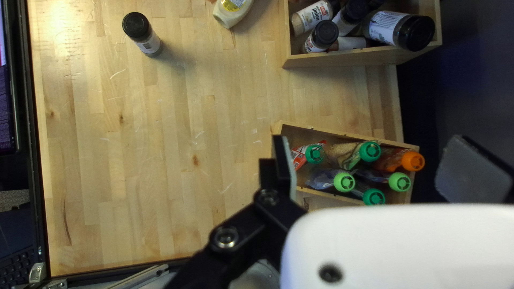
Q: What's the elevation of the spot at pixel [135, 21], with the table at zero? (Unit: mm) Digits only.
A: 110
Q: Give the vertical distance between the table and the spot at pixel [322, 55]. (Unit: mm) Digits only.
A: 80
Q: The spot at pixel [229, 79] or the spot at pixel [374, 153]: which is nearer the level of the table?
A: spot at pixel [229, 79]
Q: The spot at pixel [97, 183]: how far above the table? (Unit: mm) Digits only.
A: 0
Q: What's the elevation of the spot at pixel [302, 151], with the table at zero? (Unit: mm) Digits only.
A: 16
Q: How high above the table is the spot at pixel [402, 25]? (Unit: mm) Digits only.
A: 168
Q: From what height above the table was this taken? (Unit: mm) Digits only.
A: 598
